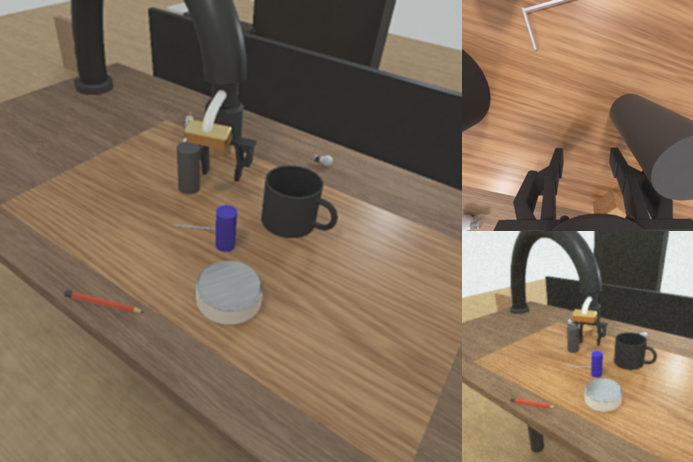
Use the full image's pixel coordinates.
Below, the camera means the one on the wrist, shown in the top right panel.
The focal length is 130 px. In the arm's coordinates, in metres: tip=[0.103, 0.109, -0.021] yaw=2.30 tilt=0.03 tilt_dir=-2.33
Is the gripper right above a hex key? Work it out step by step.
Hex key: at (536, 8)
Spot straight below the gripper: (586, 151)
Error right in the picture: about -0.042 m
Error up in the picture: about 0.135 m
Picture right, in the arm's axes = (cos(yaw), sin(yaw)) = (cos(2.30), sin(2.30)) = (-0.666, 0.746)
Picture up, in the arm's axes = (-sin(yaw), cos(yaw)) = (-0.746, -0.666)
Move = error right * picture right + error up * picture up = -0.042 * (-0.666, 0.746) + 0.135 * (-0.746, -0.666) = (-0.073, -0.121) m
New position = tip + move = (0.103, 0.109) + (-0.073, -0.121) = (0.030, -0.012) m
Distance to move = sqrt((-0.073)^2 + (-0.121)^2) = 0.141 m
Lined up (within 0.02 m)? 0.141 >= 0.02, so no
